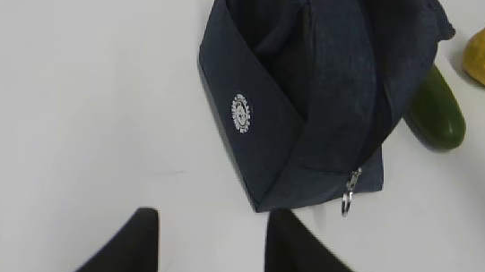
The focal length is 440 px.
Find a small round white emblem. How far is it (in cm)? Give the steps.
Pixel: (241, 109)
Opposite edges: (241, 94), (241, 132)
Size in the image = 132 − 94 = 38 px
Real size ≈ 3.4 cm
Depth = focal length × real size / size in the image = 440 × 3.4 / 38 = 39.4 cm
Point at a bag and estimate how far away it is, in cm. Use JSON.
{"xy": [318, 46], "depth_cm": 26.2}
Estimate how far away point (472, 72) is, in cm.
47.8
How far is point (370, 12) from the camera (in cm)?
29.8
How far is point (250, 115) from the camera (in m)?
0.363
